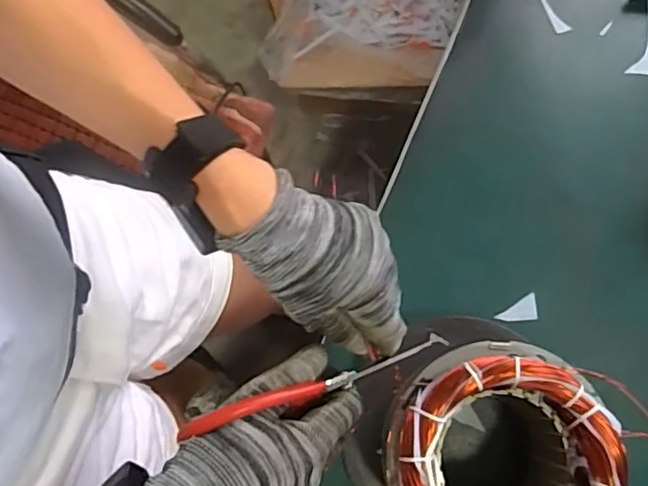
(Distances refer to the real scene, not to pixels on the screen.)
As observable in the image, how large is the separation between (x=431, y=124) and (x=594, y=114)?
0.164 m

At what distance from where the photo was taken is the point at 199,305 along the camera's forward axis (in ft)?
2.000

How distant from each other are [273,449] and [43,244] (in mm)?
198

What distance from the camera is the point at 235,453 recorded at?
1.098 ft

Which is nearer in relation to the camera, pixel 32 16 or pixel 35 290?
pixel 32 16

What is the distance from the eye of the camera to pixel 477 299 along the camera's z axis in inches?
20.97

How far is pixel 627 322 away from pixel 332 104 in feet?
3.138

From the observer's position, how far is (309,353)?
0.375 metres

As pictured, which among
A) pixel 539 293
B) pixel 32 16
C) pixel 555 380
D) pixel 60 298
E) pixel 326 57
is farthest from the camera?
pixel 326 57

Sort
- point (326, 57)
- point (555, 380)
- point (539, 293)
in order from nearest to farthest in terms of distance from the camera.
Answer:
point (555, 380) → point (539, 293) → point (326, 57)

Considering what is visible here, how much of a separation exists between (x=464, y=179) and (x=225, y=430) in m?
0.342

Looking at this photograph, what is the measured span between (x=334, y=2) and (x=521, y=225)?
774 millimetres

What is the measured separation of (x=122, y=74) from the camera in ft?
1.057

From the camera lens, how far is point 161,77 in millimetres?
333

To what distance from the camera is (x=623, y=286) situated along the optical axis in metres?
0.542

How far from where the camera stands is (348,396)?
38.1cm

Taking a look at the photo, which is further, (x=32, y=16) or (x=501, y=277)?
(x=501, y=277)

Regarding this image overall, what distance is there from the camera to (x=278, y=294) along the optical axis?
0.346 meters

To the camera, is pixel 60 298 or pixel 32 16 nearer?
pixel 32 16

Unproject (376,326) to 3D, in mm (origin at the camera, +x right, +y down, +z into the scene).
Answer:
(32, 49, 354)

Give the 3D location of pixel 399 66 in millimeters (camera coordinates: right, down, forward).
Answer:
(132, -305, 1035)

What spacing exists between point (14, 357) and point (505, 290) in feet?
1.264

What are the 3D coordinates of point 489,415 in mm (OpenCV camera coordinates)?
(142, 147, 502)
